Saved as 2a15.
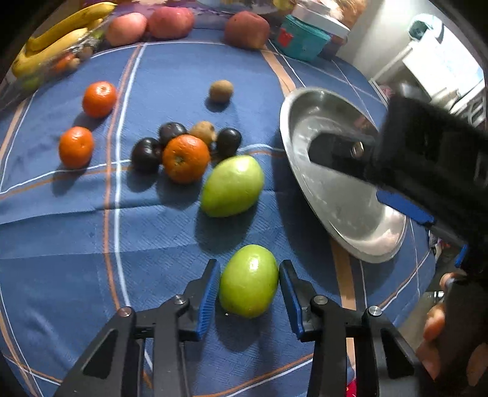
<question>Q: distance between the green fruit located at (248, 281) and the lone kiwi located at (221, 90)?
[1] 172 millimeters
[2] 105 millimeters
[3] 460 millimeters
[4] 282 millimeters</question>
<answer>[1]</answer>
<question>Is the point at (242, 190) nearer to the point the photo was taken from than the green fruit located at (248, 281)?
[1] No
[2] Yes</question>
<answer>[1]</answer>
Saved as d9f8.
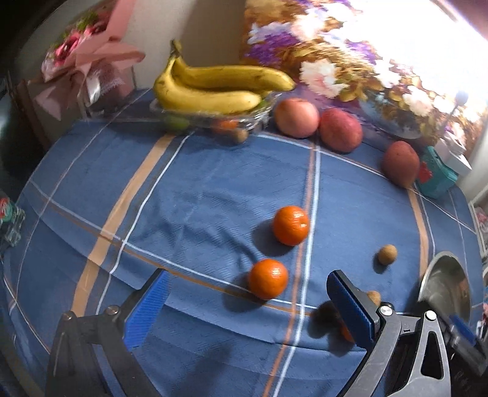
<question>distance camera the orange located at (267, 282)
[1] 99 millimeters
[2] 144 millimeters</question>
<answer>[2]</answer>
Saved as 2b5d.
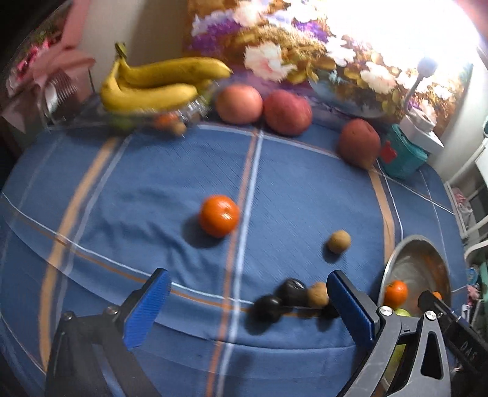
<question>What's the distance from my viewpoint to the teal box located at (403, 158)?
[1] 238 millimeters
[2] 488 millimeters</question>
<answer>[1]</answer>
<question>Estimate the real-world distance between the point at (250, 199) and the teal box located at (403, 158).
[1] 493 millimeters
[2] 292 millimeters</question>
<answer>[2]</answer>
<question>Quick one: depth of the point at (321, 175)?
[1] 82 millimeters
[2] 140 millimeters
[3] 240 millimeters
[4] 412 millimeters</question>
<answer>[3]</answer>
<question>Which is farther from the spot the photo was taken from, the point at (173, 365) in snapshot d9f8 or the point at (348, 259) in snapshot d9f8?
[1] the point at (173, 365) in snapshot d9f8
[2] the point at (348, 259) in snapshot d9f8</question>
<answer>[2]</answer>
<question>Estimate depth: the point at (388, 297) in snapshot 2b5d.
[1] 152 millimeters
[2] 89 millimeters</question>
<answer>[1]</answer>
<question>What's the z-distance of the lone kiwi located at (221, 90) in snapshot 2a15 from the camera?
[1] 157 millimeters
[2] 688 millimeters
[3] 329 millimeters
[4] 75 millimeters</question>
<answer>[1]</answer>
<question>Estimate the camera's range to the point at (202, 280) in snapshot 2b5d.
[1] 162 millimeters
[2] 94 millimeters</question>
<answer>[1]</answer>
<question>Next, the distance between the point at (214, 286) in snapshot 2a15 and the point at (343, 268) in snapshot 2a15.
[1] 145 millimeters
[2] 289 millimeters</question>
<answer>[1]</answer>
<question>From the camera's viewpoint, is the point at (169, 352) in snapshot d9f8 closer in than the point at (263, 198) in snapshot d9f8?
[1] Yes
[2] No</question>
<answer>[1]</answer>
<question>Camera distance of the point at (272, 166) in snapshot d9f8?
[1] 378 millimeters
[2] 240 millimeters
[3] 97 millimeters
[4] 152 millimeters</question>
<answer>[2]</answer>
